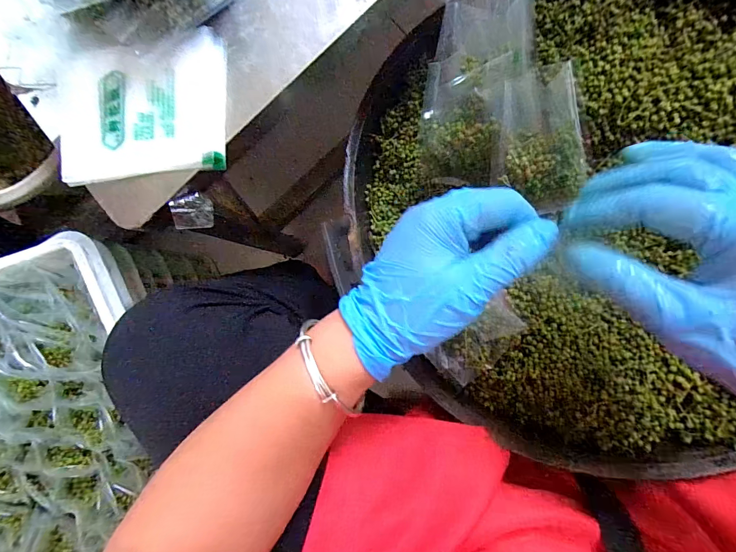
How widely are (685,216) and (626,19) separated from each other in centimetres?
30.1

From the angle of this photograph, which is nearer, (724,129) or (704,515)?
(704,515)

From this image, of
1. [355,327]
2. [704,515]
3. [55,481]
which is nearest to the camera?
[355,327]

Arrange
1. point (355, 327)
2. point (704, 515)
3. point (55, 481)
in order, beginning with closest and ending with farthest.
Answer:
point (355, 327)
point (704, 515)
point (55, 481)

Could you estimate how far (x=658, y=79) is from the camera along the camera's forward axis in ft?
1.04

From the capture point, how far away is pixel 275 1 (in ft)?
0.95

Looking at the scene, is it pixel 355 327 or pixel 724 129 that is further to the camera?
pixel 724 129

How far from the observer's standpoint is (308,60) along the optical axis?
0.944ft

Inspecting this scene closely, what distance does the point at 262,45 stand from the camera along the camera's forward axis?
294 millimetres

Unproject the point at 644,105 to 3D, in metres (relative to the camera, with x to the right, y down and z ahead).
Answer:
(0.244, -0.151, 0.314)

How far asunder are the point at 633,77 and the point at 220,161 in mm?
369

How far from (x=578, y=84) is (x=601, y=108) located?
0.109 feet

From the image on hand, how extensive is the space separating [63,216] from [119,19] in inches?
18.72

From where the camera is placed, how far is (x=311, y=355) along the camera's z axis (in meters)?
0.21

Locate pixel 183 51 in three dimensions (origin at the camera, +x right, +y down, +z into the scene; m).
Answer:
(-0.151, -0.183, 0.291)

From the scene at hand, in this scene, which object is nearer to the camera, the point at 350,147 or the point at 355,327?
the point at 355,327

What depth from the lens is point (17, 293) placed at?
0.45 meters

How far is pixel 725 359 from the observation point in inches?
6.22

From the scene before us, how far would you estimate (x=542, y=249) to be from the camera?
0.19 meters

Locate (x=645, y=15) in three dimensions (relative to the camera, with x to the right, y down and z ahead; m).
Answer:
(0.271, -0.254, 0.347)

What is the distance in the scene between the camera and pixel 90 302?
1.501 ft

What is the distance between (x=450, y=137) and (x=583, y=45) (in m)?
0.17

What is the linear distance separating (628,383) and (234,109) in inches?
16.00
